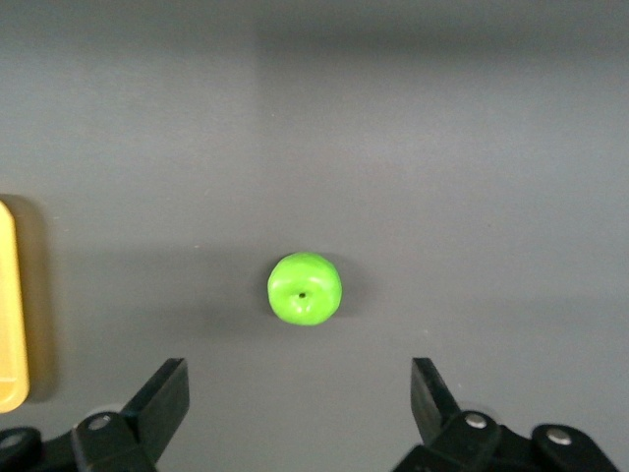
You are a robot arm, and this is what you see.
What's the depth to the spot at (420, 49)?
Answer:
roughly 40.4 cm
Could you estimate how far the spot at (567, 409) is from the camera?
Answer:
roughly 48.5 cm
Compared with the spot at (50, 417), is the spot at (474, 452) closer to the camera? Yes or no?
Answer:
yes
